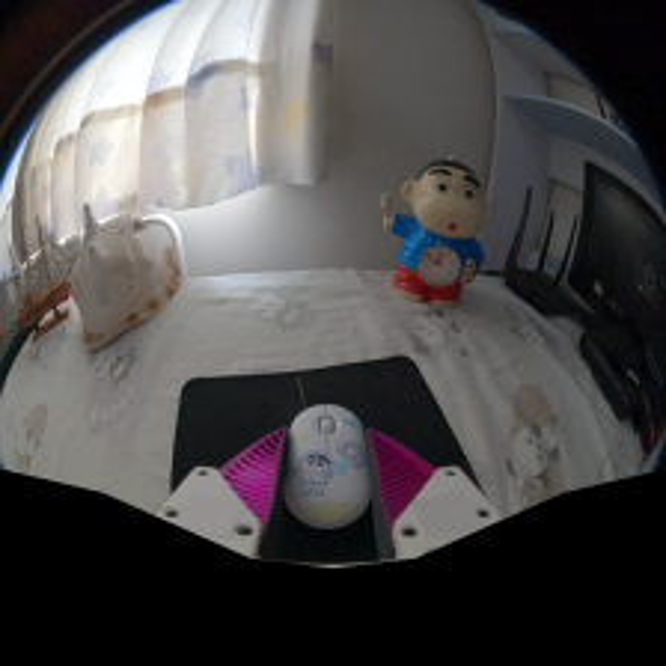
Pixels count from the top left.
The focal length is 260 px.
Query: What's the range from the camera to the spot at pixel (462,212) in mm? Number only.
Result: 275
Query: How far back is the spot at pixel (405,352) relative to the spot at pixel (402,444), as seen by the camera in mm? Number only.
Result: 90
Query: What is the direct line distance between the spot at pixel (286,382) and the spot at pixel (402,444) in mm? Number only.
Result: 124
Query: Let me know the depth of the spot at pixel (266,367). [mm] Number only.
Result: 263
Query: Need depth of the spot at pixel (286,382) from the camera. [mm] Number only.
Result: 248
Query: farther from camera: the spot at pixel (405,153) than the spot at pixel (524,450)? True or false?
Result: true
